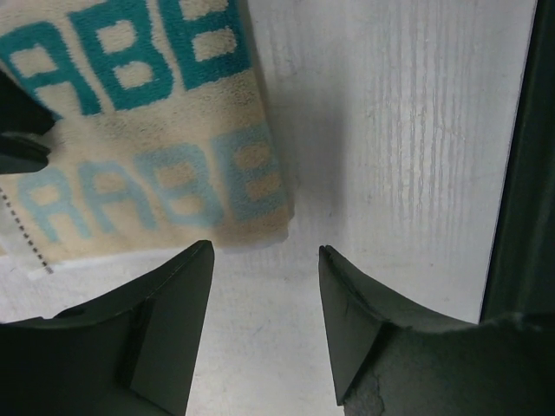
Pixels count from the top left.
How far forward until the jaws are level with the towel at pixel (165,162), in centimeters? 3.8 centimeters.
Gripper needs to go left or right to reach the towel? Left.
